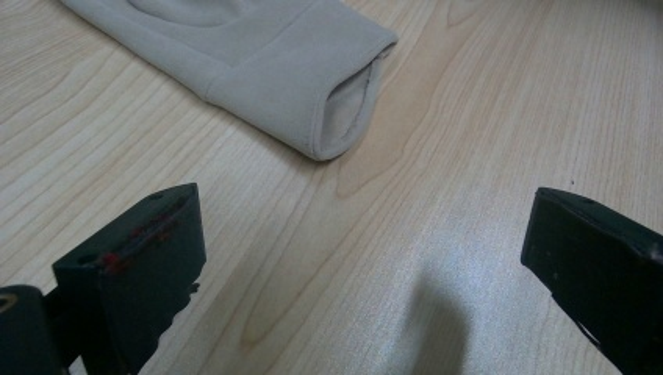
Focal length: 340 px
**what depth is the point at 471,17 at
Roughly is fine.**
19cm

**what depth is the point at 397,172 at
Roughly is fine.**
14cm

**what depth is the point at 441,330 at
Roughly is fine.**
11cm

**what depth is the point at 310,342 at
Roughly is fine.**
10cm

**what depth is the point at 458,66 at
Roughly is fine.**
17cm

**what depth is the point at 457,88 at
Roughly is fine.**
16cm

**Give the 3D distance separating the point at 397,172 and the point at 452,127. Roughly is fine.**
4cm

